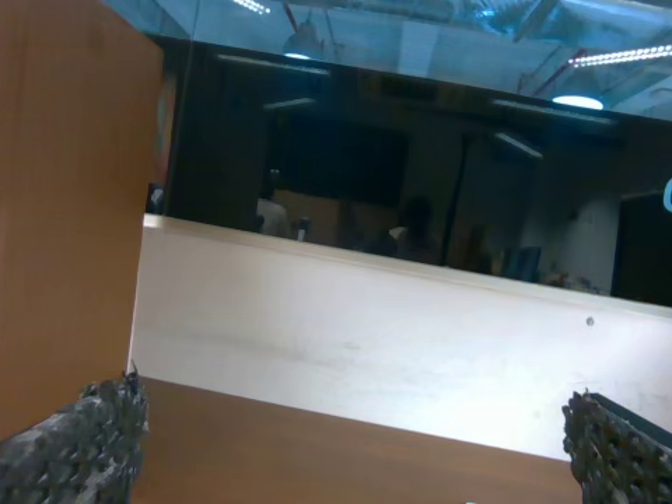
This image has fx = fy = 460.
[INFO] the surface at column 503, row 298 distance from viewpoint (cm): 102
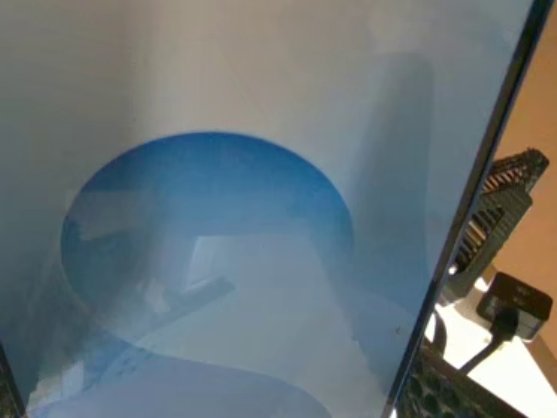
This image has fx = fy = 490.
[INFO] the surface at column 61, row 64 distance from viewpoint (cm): 5
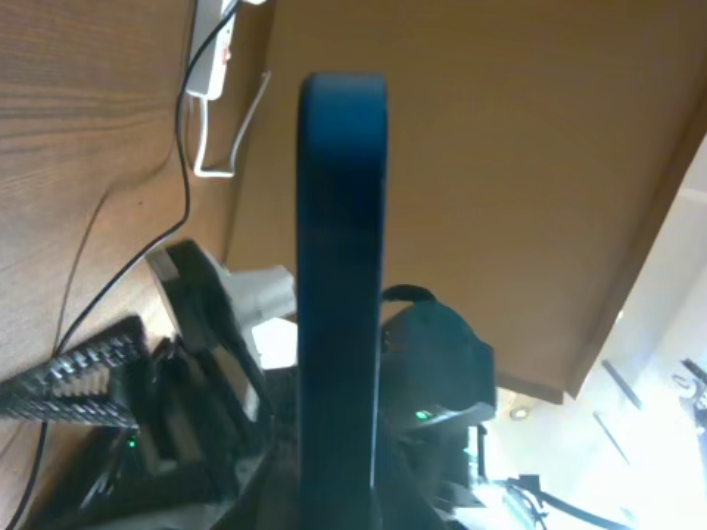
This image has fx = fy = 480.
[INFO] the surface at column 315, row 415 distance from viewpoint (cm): 6
